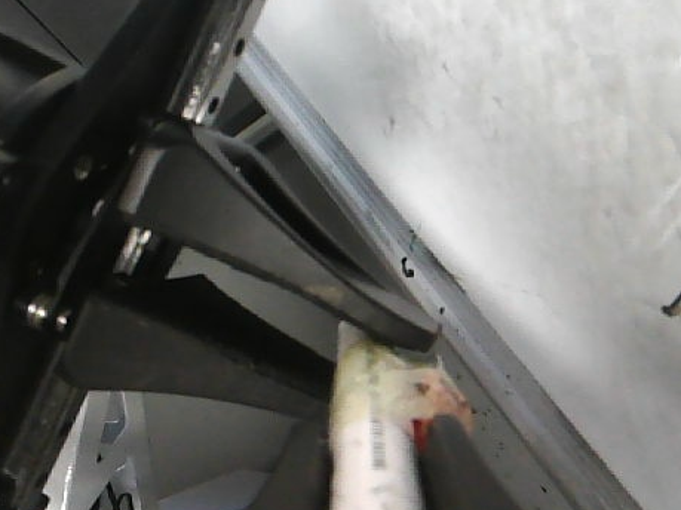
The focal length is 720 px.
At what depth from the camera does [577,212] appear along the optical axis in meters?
0.21

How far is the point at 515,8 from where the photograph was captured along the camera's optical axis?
0.22 meters

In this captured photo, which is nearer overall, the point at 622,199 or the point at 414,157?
the point at 622,199

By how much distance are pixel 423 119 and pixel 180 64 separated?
110 mm

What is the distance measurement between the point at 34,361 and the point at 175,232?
4.6 cm

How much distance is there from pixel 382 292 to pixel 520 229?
8.8cm

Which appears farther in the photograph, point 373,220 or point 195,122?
point 373,220

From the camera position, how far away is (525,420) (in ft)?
0.80

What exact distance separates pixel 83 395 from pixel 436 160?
0.461 feet

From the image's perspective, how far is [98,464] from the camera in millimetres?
480

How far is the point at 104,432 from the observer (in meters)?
0.48

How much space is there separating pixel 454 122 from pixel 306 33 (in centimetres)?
9.0

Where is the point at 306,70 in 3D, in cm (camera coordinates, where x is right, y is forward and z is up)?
(-1.4, 30.9, 7.7)

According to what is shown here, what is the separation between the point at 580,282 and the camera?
218 millimetres

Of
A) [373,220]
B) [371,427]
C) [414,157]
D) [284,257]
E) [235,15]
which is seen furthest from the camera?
[373,220]

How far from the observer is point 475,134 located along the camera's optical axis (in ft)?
0.79

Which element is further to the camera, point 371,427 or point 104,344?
point 104,344

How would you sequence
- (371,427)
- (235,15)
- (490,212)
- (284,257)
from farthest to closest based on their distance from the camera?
(490,212) → (235,15) → (284,257) → (371,427)

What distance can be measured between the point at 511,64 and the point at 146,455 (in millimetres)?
415

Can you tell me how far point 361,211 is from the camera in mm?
292

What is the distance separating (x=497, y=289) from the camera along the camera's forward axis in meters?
0.25

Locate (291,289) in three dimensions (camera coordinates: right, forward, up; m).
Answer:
(-0.010, 0.155, -0.007)

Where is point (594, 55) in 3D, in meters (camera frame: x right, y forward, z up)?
(0.070, 0.199, 0.055)
